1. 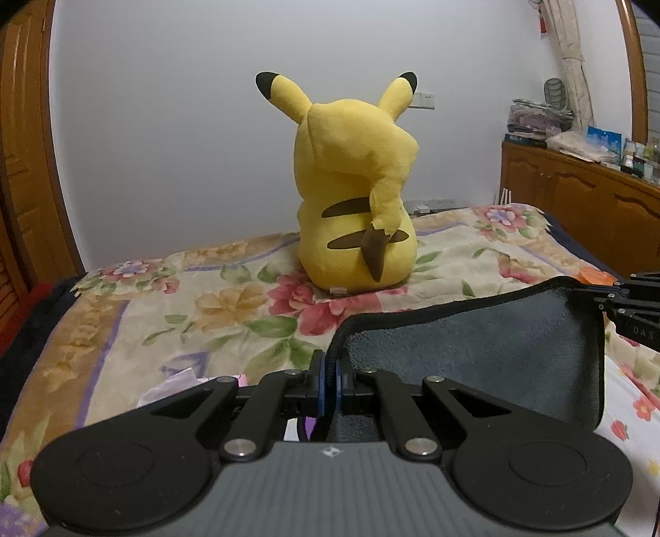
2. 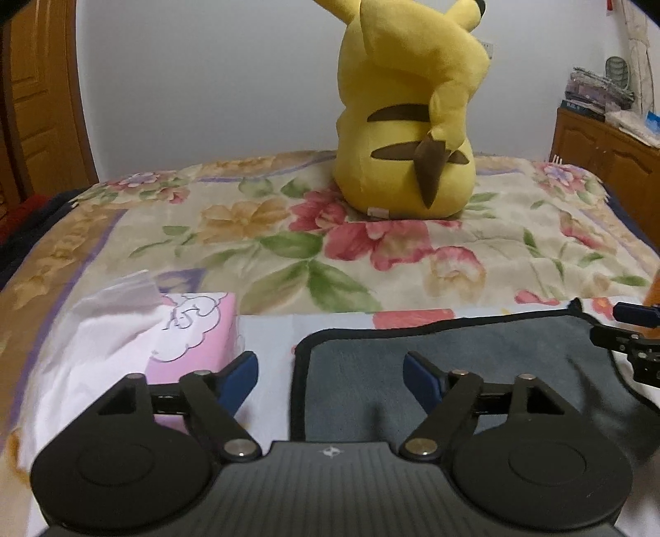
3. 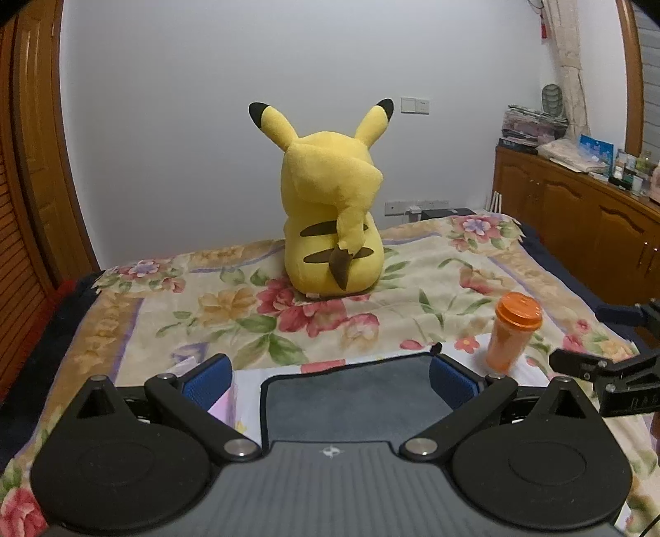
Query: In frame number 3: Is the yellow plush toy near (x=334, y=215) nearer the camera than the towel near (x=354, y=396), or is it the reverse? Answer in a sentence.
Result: From the camera's viewpoint, the closer of the yellow plush toy near (x=334, y=215) and the towel near (x=354, y=396) is the towel.
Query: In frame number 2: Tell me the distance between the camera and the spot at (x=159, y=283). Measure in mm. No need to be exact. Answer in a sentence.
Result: The camera depth at the spot at (x=159, y=283) is 333 mm.
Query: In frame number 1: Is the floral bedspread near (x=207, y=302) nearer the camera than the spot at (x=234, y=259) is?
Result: Yes
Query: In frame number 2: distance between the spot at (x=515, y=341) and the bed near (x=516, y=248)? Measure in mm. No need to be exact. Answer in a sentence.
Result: The segment joining the spot at (x=515, y=341) and the bed near (x=516, y=248) has a length of 224 mm.
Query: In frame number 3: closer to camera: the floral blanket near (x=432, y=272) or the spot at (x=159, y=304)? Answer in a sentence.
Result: Comparing the floral blanket near (x=432, y=272) with the spot at (x=159, y=304), the nearer to the camera is the spot at (x=159, y=304).
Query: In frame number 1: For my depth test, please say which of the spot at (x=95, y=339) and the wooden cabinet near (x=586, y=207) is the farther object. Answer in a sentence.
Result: Ranking the spot at (x=95, y=339) and the wooden cabinet near (x=586, y=207) by depth, the farther comes out as the wooden cabinet near (x=586, y=207).
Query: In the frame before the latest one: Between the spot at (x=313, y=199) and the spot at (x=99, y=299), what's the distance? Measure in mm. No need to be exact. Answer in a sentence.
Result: The spot at (x=313, y=199) and the spot at (x=99, y=299) are 399 mm apart.
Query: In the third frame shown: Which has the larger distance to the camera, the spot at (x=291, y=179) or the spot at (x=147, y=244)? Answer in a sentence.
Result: Of the spot at (x=291, y=179) and the spot at (x=147, y=244), the more remote from the camera is the spot at (x=147, y=244).
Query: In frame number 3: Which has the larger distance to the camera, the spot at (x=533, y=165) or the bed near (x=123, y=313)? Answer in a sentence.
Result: Checking the spot at (x=533, y=165) against the bed near (x=123, y=313), the farther from the camera turns out to be the spot at (x=533, y=165).
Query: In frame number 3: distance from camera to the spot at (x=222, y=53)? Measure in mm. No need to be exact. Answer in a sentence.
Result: The camera sees the spot at (x=222, y=53) at a depth of 1101 mm.
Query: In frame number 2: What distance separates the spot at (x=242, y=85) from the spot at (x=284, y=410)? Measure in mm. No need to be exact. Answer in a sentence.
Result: The spot at (x=284, y=410) lies at a distance from the spot at (x=242, y=85) of about 1358 mm.
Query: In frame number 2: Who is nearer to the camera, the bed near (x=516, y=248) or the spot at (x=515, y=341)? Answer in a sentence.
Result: Comparing how far the bed near (x=516, y=248) and the spot at (x=515, y=341) are from the camera, the nearer is the spot at (x=515, y=341).
